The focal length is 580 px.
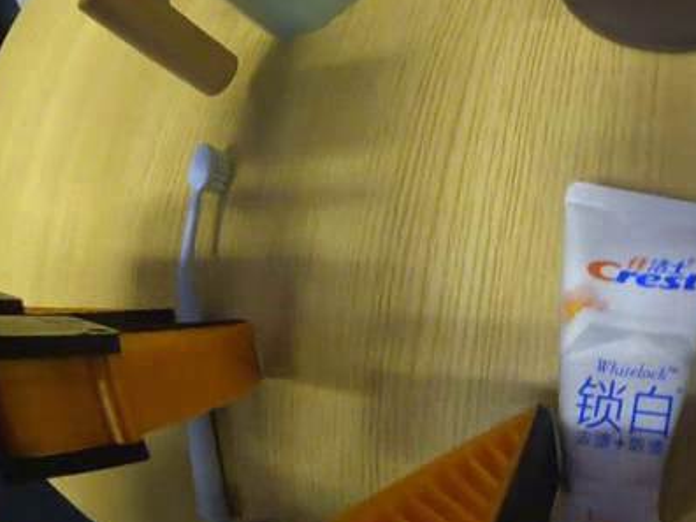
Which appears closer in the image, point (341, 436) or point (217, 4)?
point (341, 436)

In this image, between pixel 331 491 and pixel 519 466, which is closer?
pixel 519 466

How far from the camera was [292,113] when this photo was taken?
0.234 m

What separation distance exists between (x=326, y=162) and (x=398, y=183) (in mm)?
36

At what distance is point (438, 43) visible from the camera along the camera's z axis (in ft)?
0.648

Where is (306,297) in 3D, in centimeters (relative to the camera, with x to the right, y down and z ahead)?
(-1.6, 1.5, 21.4)

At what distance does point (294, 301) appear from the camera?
21.7 cm

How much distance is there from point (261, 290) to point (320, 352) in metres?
0.040

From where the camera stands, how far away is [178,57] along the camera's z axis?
0.208 m

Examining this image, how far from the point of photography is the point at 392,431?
0.615 ft

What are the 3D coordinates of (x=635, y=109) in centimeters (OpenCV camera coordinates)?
(8.6, -5.3, 15.1)

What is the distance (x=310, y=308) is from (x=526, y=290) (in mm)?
84

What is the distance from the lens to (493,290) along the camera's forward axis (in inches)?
6.73

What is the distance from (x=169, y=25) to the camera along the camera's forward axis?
193 mm

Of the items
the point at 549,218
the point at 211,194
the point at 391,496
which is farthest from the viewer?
the point at 211,194

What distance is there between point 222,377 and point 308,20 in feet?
0.540

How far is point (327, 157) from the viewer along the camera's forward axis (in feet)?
0.713
